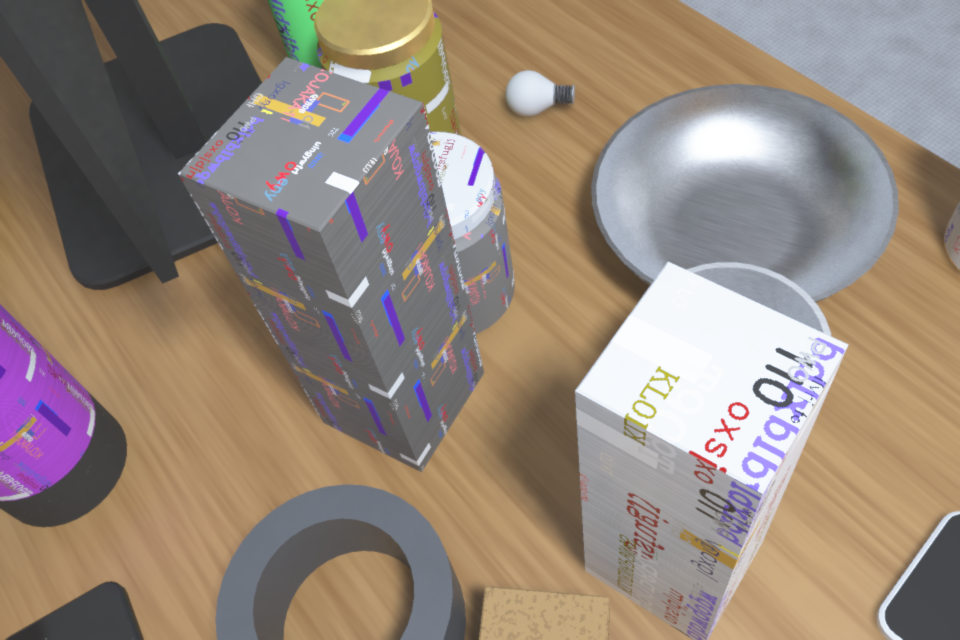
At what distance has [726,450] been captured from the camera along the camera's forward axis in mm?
278

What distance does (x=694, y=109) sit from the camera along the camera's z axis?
58.1cm

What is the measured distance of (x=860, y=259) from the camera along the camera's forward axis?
507 mm

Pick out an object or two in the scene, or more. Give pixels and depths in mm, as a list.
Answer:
- bowl (746, 187): 574 mm
- monitor (100, 135): 368 mm

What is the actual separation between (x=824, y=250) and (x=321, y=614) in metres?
0.35

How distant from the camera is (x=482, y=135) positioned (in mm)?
631

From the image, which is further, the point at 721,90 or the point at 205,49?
the point at 205,49

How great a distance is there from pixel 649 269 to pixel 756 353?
9.54 inches

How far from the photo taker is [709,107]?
58.1cm

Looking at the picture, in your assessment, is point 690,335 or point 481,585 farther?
point 481,585

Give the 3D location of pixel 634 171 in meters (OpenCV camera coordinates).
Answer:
(0.099, -0.095, 0.573)

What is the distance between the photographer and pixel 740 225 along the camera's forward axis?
55.8cm

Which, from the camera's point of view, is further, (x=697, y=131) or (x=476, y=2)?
(x=476, y=2)

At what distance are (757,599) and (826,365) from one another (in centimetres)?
19.5

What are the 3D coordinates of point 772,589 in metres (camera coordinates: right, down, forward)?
(0.144, 0.132, 0.441)

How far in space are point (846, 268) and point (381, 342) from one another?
0.918 ft

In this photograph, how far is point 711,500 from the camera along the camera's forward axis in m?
0.30

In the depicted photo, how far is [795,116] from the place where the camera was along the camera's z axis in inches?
22.36
